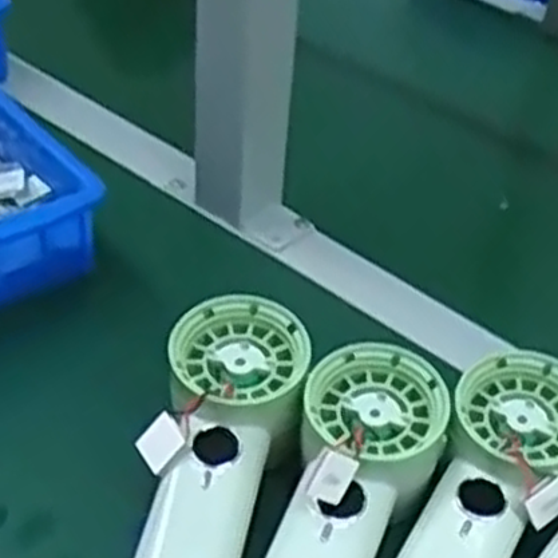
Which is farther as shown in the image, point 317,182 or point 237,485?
point 317,182

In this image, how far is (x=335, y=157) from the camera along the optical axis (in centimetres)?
92.1

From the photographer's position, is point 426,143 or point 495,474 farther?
point 426,143

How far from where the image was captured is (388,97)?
0.919 metres

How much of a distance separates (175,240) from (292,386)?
0.708 feet

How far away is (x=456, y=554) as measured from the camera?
38.5 centimetres

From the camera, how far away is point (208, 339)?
445 mm

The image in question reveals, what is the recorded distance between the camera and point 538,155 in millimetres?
978

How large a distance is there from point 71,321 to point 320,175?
1.468 ft

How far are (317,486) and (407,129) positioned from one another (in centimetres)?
60.8

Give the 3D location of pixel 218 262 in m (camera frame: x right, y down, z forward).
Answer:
(-0.037, -0.009, 0.606)

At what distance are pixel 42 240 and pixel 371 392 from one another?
0.199 meters

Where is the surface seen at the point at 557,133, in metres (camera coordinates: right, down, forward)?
(0.276, -0.144, 0.962)

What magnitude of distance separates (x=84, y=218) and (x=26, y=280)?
1.90 inches

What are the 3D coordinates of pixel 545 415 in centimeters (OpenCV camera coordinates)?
(12.1, 6.2, 42.6)

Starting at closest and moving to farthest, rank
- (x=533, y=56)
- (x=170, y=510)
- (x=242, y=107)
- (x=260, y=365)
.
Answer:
1. (x=170, y=510)
2. (x=260, y=365)
3. (x=242, y=107)
4. (x=533, y=56)

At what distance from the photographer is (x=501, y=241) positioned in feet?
3.369

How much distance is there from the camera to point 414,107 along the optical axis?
36.52 inches

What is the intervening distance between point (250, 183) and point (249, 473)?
0.746 ft

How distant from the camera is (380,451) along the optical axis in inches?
15.94

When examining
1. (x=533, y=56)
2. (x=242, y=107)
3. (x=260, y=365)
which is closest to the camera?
(x=260, y=365)

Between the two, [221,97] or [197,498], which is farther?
[221,97]

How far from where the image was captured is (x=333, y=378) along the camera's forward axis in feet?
1.415
